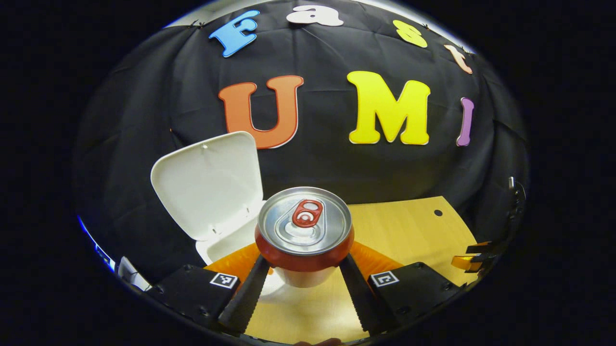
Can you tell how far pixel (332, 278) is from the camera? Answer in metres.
0.36 metres.
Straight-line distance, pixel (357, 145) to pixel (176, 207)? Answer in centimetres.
51 centimetres.
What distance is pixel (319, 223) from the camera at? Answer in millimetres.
94 millimetres.
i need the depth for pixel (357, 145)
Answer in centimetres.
48 centimetres.
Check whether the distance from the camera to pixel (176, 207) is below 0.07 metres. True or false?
False.
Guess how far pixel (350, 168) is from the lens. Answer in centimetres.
53 centimetres.
